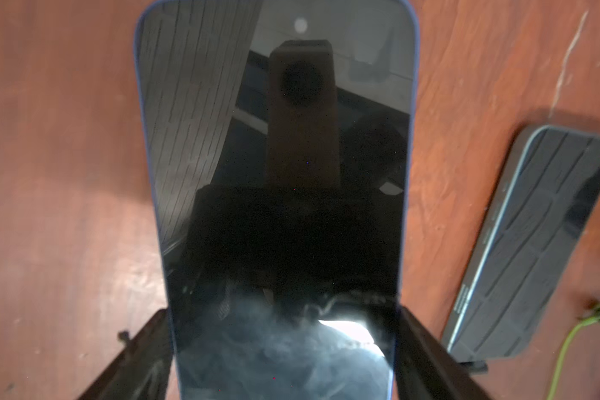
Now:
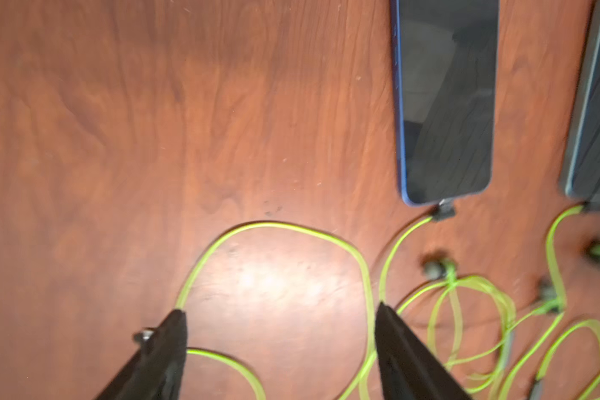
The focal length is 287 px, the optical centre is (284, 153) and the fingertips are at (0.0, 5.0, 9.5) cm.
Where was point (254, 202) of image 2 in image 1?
out of view
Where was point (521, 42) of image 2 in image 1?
[415, 175]
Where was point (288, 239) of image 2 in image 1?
out of view
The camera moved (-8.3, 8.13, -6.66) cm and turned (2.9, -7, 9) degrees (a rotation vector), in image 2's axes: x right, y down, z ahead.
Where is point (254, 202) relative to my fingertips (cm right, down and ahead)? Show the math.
In image 1: out of view, so can't triangulate
Depth by eye ≈ 19.3 cm
Right of the camera ≈ -2.0 cm
Down from the camera ≈ 3.1 cm
Offset = (right, down, depth) - fingertips = (-2.0, 3.1, 19.3) - (0.0, 5.0, 9.5) = (-2.0, -1.9, 9.8) cm
Between the fingers? no
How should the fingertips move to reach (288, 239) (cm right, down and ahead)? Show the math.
In image 1: out of view, so can't triangulate
Depth by eye ≈ 20.2 cm
Right of the camera ≈ 0.3 cm
Down from the camera ≈ 5.7 cm
Offset = (right, down, depth) - fingertips = (0.3, 5.7, 20.2) - (0.0, 5.0, 9.5) = (0.3, 0.7, 10.7) cm
Between the fingers? no
